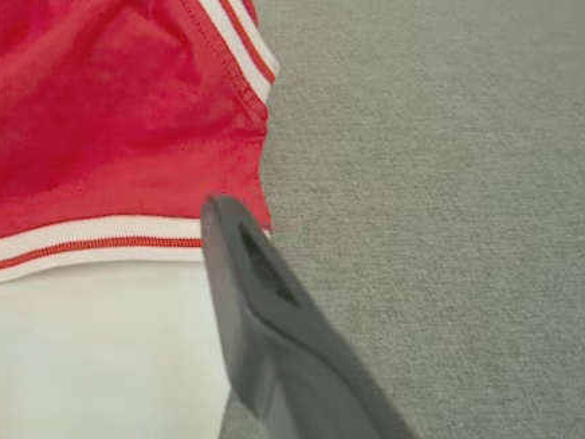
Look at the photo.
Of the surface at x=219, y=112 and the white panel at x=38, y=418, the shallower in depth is the white panel at x=38, y=418.
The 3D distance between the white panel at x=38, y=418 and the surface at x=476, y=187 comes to 18.6 cm.
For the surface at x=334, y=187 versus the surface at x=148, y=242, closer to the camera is the surface at x=148, y=242.
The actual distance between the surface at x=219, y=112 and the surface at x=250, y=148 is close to 1.8 cm.
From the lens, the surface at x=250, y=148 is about 25.3 cm away.
